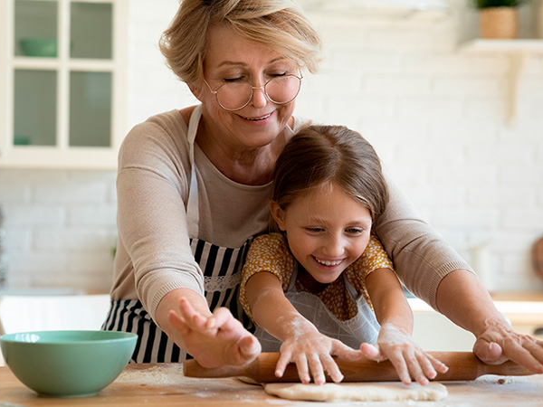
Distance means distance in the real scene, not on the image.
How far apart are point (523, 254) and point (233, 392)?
2529 millimetres

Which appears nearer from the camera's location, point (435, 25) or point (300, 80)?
point (300, 80)

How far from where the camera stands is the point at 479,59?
3335 millimetres

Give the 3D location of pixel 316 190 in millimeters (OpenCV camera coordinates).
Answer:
(81, -24, 1456)

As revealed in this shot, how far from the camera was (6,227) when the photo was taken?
3280 millimetres

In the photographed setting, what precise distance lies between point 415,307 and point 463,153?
3.02 feet

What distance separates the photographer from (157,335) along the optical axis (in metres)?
1.53

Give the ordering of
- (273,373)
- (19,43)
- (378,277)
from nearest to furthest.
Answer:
1. (273,373)
2. (378,277)
3. (19,43)

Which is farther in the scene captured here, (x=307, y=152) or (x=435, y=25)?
(x=435, y=25)

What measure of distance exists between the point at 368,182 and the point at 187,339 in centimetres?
58

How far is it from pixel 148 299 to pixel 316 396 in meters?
0.30

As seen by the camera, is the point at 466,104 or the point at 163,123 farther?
the point at 466,104

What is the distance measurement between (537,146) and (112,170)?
5.73 ft

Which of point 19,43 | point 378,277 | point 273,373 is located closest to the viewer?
point 273,373

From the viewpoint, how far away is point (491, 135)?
336 centimetres

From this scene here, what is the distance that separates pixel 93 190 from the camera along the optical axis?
10.8 feet

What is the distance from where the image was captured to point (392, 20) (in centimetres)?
330

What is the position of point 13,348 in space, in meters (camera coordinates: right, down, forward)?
(-0.31, 0.18, 1.00)

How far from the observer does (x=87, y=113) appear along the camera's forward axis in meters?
3.01

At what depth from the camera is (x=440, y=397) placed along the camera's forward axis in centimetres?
101

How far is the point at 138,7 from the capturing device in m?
3.28

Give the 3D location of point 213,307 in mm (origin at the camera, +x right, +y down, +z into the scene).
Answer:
(-109, 195, 1530)

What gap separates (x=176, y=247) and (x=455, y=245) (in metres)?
2.29
